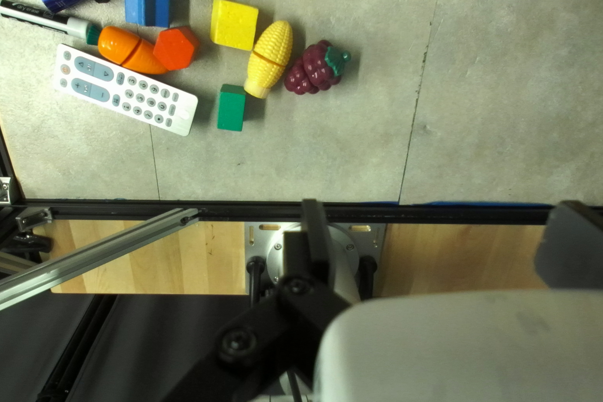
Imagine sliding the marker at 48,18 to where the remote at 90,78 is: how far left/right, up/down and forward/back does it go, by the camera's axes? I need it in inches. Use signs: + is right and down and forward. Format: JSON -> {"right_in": 1.2, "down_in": 2.1, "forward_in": 0.9}
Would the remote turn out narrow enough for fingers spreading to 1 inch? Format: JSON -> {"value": false}
